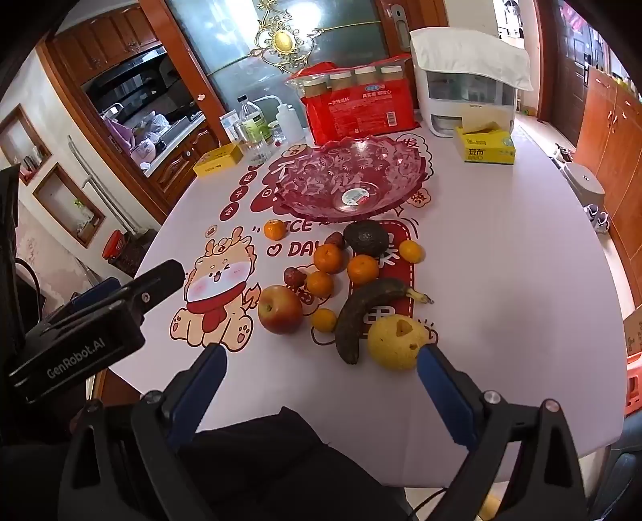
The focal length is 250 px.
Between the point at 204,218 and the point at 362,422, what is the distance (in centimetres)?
59.8

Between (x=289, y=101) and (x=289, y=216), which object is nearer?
(x=289, y=216)

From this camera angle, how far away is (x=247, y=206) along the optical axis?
1.827ft

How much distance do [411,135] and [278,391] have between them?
0.65 m

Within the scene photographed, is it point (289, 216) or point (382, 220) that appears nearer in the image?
point (382, 220)

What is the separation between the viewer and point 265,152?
0.65 metres

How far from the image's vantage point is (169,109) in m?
1.65

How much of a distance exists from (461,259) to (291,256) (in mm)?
285

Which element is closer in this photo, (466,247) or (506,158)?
(466,247)

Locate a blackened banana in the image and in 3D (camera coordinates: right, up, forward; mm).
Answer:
[349, 322], at (35, -59, 306)

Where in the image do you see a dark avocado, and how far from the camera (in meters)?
(365, 237), 0.346 meters

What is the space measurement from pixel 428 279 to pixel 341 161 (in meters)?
0.33

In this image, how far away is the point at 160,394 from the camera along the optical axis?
69mm

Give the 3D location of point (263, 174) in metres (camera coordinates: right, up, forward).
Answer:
(-0.160, 0.279, 0.619)

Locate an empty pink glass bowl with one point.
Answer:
(353, 180)

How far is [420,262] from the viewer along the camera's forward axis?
35.0cm

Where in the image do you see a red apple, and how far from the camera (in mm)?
(280,309), 316 mm

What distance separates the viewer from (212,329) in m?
0.40

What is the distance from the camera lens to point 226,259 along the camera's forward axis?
47.7cm

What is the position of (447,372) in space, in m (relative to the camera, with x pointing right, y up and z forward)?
(0.052, -0.040, 0.086)

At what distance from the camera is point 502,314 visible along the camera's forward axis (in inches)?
10.64

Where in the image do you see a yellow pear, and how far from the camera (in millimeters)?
(395, 341), 246 millimeters
